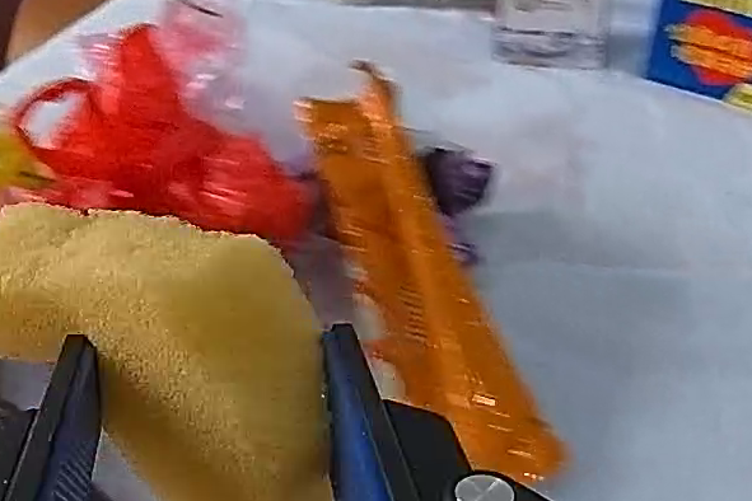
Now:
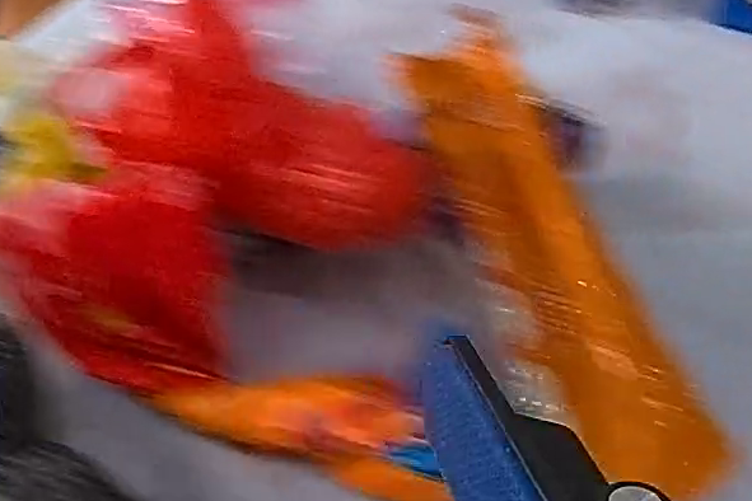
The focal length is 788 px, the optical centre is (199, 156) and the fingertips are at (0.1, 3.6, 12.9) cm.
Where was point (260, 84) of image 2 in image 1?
[184, 118]
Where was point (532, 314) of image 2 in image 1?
[385, 321]
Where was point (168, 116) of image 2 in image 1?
[94, 141]
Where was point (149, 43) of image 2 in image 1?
[92, 81]
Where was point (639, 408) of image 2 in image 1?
[471, 408]
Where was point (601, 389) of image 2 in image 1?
[438, 390]
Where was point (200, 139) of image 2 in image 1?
[123, 161]
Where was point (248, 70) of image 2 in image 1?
[176, 105]
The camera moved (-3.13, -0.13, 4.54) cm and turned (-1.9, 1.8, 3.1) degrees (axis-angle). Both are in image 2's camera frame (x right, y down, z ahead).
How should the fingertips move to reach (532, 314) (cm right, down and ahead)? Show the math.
In image 1: (385, 321)
Lens distortion: too large to triangulate
Depth by eye ≈ 17.5 cm
Right of the camera ≈ 8.0 cm
Down from the camera ≈ 3.8 cm
From the fingertips = (right, down, depth) − fingertips = (8.0, 3.8, 17.5) − (0.1, 3.6, 12.9) = (7.9, 0.2, 4.6) cm
Would the fingertips close on that exact spot? no
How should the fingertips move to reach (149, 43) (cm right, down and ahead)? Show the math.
In image 1: (92, 81)
Lens distortion: small
Without the rotation = (92, 81) rotated by (1.9, -1.8, -3.1) degrees = (62, 61)
Disparity in x = 62 − 149 = -87 px
Pixels from centre = 62 − 199 = -137 px
Depth = (focal length × move right − pixels from centre × move ahead) / disparity = (788 × (-3.13) − (-137) × 4.54) / (-87) = (-2466.44 − (-621.98)) / (-87) = -1844.46 / (-87) = 21.2 cm
Right of the camera = (x − centre x) × depth / focal length = (149 − 199) × 21.2 / 788 = -1.3 cm
Down from the camera = (y − centre y) × depth / focal length = (43 − 156) × 21.2 / 788 = -3.0 cm
From the fingertips = (right, down, depth) − fingertips = (-1.3, -3.0, 21.2) − (0.1, 3.6, 12.9) = (-1.4, -6.6, 8.3) cm
Would the fingertips close on that exact spot? no
